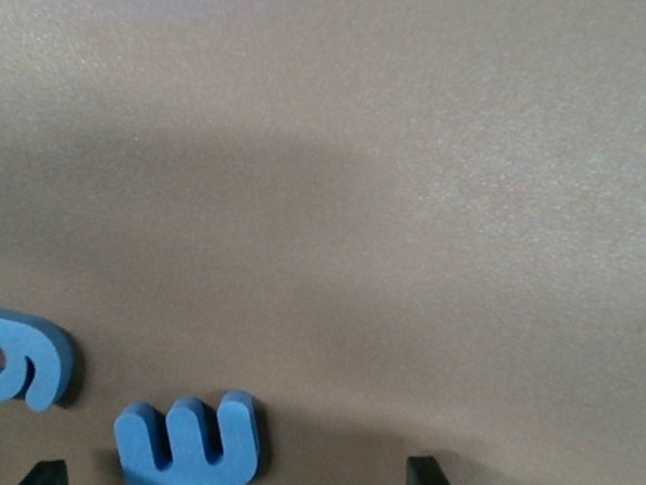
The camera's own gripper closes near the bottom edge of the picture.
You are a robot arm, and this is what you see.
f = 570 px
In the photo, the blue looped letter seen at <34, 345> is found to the left of the gripper.
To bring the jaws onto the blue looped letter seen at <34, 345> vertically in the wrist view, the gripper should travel 3.9cm up.
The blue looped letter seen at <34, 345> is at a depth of 14.7cm.
